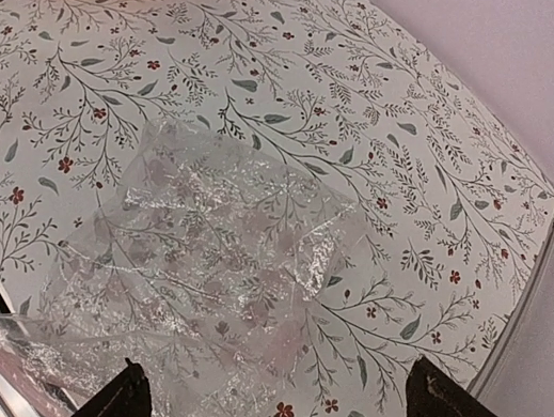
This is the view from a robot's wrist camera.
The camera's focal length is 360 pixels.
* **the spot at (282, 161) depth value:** 40.0cm
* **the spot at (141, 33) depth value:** 43.2cm
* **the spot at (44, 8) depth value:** 41.6cm
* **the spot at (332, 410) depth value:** 30.7cm
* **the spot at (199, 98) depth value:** 40.8cm
